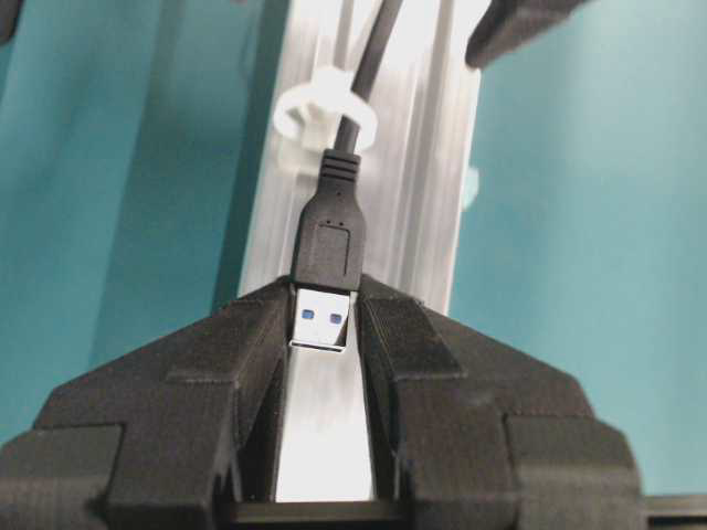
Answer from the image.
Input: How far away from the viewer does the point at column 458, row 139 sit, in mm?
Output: Approximately 209 millimeters.
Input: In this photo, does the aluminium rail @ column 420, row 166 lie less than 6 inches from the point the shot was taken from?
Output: No.
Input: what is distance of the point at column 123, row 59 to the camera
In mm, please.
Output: Approximately 231 millimeters.
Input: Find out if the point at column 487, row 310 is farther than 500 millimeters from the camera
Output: No.
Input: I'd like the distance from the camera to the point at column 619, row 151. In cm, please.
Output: Around 24.0 centimeters.
